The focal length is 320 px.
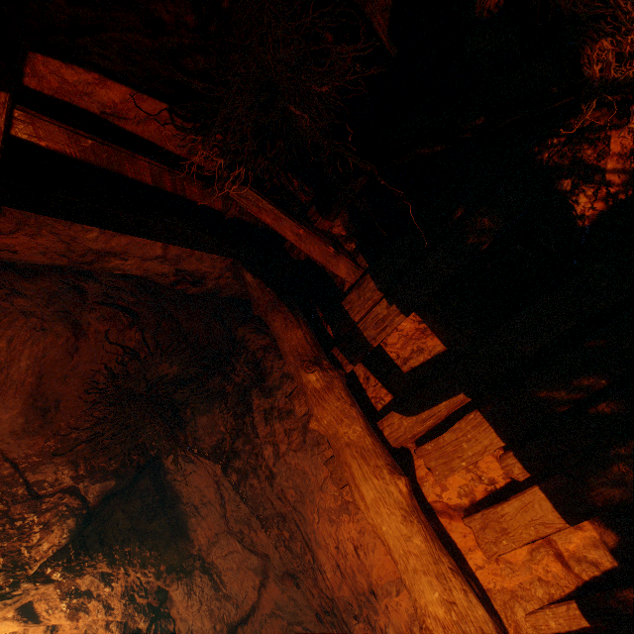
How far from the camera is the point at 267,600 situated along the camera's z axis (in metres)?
3.83

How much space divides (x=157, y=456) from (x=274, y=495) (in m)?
1.97

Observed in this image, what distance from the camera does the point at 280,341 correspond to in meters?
2.81

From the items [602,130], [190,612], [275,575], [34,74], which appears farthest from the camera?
[190,612]

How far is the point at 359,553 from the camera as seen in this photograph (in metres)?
2.76

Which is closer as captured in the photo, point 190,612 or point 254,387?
point 254,387

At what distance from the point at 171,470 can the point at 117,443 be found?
3.21 feet

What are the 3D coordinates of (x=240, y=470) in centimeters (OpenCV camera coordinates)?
(-94, 187, 388)

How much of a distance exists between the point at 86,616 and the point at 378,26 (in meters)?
7.51

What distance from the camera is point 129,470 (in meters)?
4.26

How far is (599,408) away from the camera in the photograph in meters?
1.69

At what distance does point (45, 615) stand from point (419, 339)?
623 cm

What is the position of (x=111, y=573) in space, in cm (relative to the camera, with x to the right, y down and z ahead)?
(-301, 375, 464)

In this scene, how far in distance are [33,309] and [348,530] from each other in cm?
343

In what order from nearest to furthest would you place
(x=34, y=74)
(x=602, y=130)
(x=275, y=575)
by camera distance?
(x=34, y=74) → (x=602, y=130) → (x=275, y=575)

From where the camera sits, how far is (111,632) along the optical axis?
4.60 m

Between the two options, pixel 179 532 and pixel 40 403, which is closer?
pixel 40 403

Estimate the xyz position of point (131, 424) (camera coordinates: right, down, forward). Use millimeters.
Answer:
(-2229, 1290, 3805)

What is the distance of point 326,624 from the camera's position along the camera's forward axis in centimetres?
330

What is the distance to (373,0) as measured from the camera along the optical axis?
1.88 metres

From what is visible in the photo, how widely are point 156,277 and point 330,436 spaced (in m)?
2.25

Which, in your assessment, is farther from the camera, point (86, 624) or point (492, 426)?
point (86, 624)

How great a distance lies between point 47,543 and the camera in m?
3.81
